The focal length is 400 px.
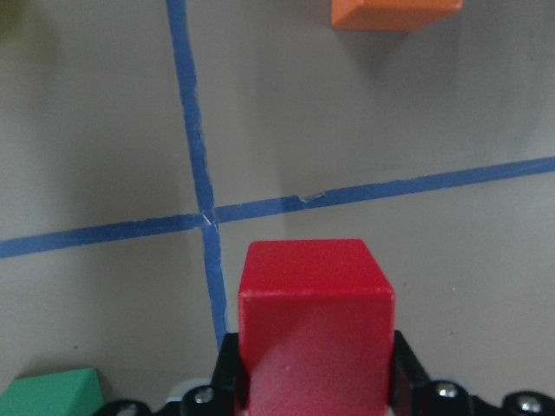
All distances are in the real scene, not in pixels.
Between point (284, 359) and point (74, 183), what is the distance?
13.2 cm

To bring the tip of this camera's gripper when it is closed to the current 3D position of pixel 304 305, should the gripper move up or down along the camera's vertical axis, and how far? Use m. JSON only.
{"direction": "up", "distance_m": 0.025}

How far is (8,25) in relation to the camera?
173mm

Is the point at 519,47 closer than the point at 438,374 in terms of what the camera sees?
Yes

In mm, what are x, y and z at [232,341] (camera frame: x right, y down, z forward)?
(-18, 50, 149)

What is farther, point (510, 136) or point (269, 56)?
point (510, 136)

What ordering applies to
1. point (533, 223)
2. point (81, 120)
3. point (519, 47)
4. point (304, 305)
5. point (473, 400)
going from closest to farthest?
point (473, 400), point (304, 305), point (81, 120), point (519, 47), point (533, 223)

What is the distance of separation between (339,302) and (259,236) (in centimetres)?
8.6

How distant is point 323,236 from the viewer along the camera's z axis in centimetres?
21.9

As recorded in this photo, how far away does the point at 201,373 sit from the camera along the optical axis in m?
0.229

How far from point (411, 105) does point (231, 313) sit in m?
0.148

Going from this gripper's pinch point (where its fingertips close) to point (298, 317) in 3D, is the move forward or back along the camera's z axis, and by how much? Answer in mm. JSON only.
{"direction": "back", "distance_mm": 24}

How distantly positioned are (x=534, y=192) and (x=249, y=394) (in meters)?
0.198

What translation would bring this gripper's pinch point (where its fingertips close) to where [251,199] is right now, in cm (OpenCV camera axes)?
(-2.7, -6.2, 4.8)

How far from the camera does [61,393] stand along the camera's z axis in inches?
8.06

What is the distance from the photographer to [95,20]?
0.177 metres

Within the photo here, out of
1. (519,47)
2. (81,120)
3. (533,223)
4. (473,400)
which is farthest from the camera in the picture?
(533,223)

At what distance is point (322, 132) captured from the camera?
206mm

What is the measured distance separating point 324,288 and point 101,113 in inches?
5.20

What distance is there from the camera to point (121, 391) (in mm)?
225

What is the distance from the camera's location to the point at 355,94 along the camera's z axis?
0.203 meters

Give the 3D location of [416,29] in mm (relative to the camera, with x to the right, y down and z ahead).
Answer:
(67, -88, 198)

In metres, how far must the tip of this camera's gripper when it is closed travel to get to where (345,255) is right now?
0.042

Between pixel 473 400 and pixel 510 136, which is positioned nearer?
pixel 473 400

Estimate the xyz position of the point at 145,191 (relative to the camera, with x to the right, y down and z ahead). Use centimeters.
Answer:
(-6.8, -0.8, 20.0)

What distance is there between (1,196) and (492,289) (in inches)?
10.76

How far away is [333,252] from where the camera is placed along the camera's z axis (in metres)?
0.171
